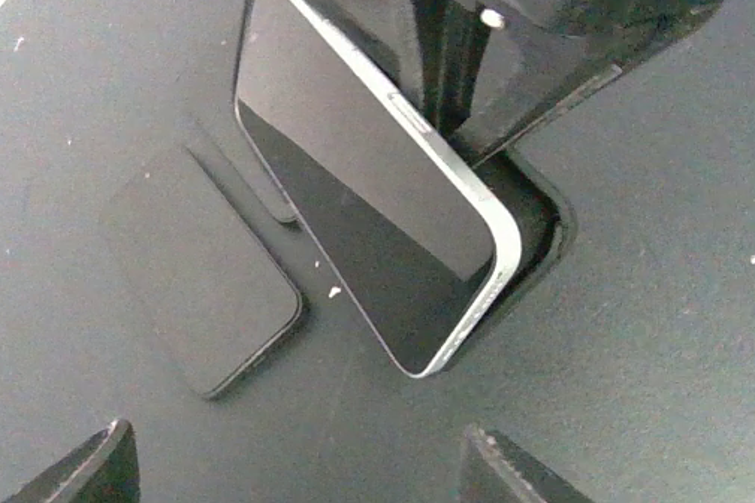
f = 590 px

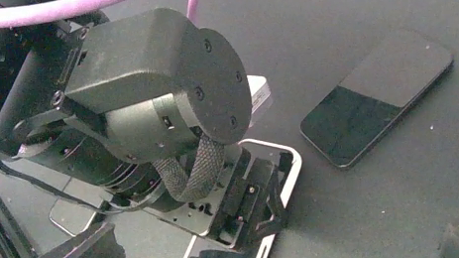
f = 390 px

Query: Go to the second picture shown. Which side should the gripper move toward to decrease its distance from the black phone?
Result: right
